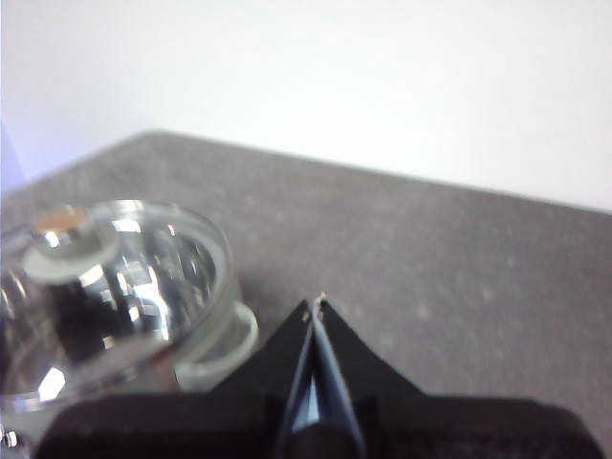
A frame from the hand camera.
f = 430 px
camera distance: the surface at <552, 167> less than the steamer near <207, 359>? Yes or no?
no
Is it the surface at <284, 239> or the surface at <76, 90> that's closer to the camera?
the surface at <284, 239>
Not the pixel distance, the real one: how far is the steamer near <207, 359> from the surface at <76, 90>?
1.039 meters
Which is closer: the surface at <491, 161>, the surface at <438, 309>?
the surface at <438, 309>
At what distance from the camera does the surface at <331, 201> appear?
0.735 meters
